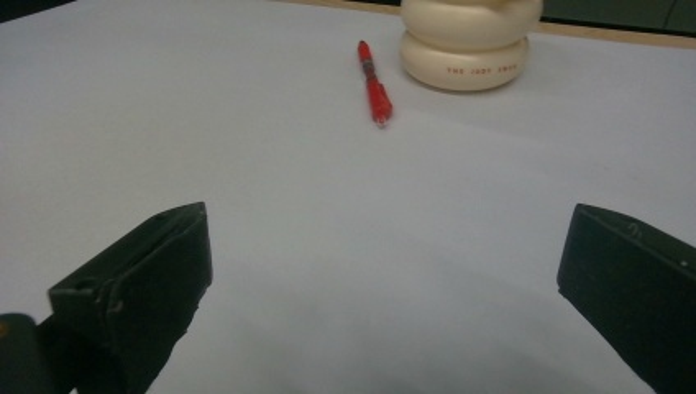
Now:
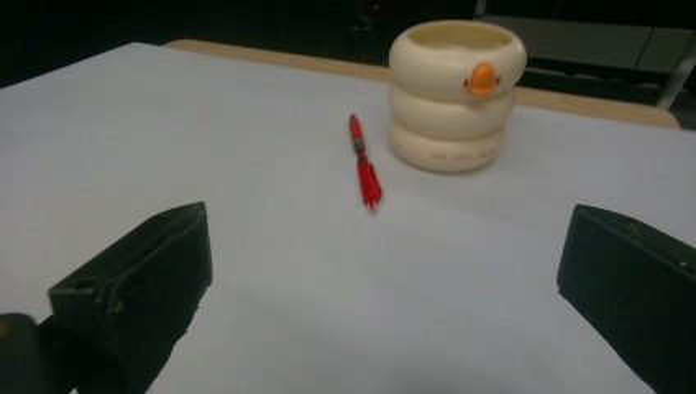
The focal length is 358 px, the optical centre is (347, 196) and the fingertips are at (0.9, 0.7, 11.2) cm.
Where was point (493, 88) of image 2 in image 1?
out of view
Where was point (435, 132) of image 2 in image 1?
[452, 42]
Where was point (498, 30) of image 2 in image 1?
out of view
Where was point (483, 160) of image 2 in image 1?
[503, 77]
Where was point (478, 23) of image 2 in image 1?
out of view
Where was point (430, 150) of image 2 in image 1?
[446, 64]
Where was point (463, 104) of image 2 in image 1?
[484, 5]
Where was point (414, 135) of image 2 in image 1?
[428, 49]
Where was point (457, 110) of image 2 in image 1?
[477, 13]
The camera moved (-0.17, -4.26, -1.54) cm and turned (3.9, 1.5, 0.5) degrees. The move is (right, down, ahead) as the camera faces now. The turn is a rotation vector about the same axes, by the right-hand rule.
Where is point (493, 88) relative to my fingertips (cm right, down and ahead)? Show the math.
In image 1: out of view, so can't triangulate
Depth: about 24.6 cm
Right of the camera = (x - centre x) * depth / focal length = (493 - 347) * 24.6 / 358 = 10.0 cm
Down from the camera = (y - centre y) * depth / focal length = (88 - 196) * 24.6 / 358 = -7.4 cm
From the fingertips = (right, down, depth) - fingertips = (10.0, -7.4, 24.6) - (0.9, 0.7, 11.2) = (9.1, -8.1, 13.4) cm
Is that point where the fingertips would close? no
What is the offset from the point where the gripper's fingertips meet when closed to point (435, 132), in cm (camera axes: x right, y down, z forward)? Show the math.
In image 1: (452, 42)
Lens distortion: small
With the camera's turn undone = (452, 42) rotated by (-3.9, -1.5, -0.5) degrees = (438, 70)
Disparity in y = 70 - 132 = -62 px
Pixels from centre = 70 - 196 = -126 px
Depth = (focal length * move down - pixels from centre * move ahead) / disparity = (358 * (-4.26) - (-126) * (-1.54)) / (-62) = (-1525.08 - 194.04) / (-62) = -1719.12 / (-62) = 27.7 cm
Right of the camera = (x - centre x) * depth / focal length = (435 - 347) * 27.7 / 358 = 6.8 cm
Down from the camera = (y - centre y) * depth / focal length = (132 - 196) * 27.7 / 358 = -5.0 cm
From the fingertips = (right, down, depth) - fingertips = (6.8, -5.0, 27.7) - (0.9, 0.7, 11.2) = (5.9, -5.7, 16.5) cm
Is that point where the fingertips would close? no
